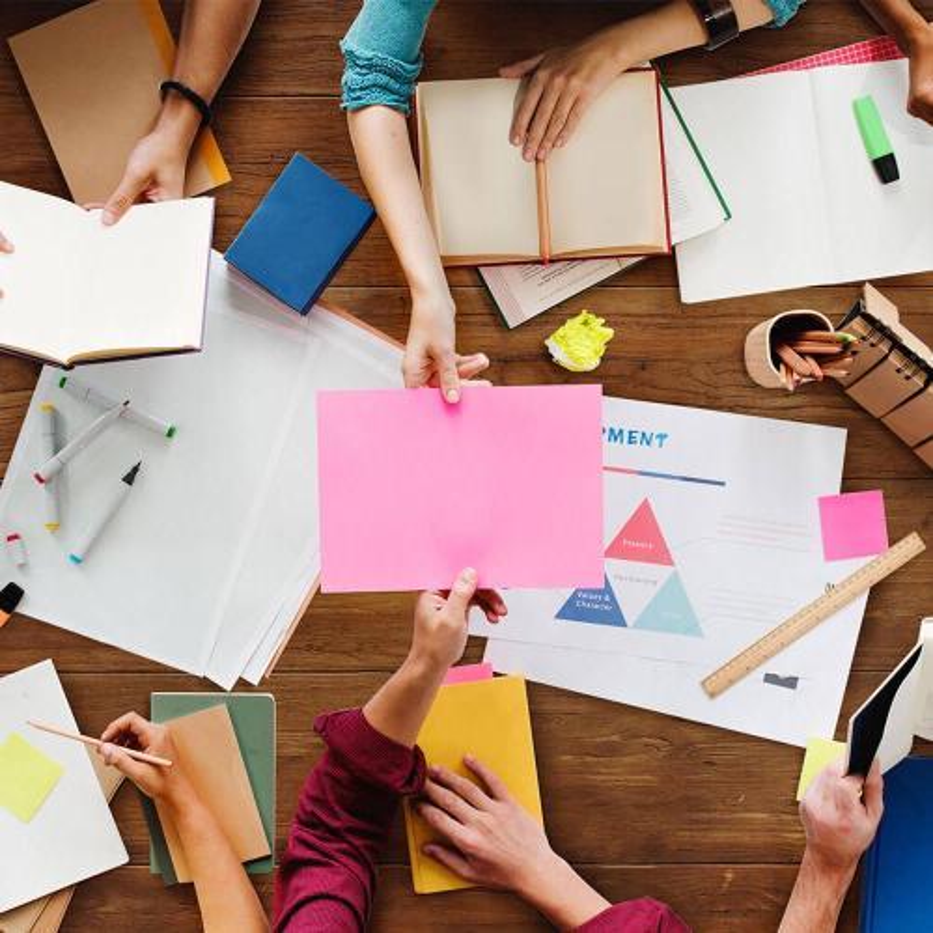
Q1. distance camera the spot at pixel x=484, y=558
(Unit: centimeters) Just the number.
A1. 156.9

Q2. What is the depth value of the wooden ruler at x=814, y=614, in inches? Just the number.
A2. 69.2

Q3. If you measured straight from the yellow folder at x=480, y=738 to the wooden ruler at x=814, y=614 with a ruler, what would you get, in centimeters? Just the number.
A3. 40.5

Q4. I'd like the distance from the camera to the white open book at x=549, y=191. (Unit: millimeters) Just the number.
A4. 1714

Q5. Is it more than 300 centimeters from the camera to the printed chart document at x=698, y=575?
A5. No

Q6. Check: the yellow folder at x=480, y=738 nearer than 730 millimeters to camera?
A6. No

